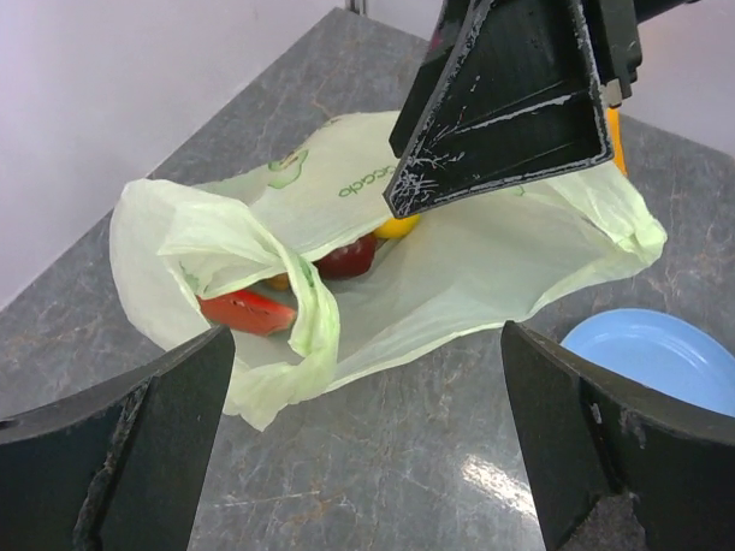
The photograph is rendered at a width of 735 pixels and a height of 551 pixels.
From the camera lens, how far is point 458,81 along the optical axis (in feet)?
0.530

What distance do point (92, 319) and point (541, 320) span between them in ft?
1.576

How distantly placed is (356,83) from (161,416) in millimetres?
658

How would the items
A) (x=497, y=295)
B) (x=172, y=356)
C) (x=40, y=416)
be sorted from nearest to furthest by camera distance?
(x=40, y=416) → (x=172, y=356) → (x=497, y=295)

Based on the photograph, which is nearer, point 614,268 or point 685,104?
point 614,268

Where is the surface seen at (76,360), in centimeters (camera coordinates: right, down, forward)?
(-29.9, 8.7, 48.2)

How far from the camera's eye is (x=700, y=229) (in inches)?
21.71

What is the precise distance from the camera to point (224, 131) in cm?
63.6

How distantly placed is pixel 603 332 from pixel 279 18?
1.967 feet

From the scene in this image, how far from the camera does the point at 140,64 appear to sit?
1.718 feet

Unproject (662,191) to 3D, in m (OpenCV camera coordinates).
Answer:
(0.367, -0.104, 0.579)

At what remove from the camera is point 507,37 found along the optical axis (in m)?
0.153

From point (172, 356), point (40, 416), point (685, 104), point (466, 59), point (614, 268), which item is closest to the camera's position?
point (40, 416)

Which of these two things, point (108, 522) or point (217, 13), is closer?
point (108, 522)

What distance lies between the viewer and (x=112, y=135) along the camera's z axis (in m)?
0.536

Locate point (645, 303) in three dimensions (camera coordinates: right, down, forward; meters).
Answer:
(0.302, 0.031, 0.505)

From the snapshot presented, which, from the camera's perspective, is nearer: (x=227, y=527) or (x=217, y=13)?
(x=227, y=527)

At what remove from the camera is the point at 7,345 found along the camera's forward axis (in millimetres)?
490

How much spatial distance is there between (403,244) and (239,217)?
10.40 inches

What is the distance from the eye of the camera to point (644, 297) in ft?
1.669

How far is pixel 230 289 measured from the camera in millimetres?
303

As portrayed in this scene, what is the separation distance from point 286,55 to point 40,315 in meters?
0.487

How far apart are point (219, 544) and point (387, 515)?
0.480ft
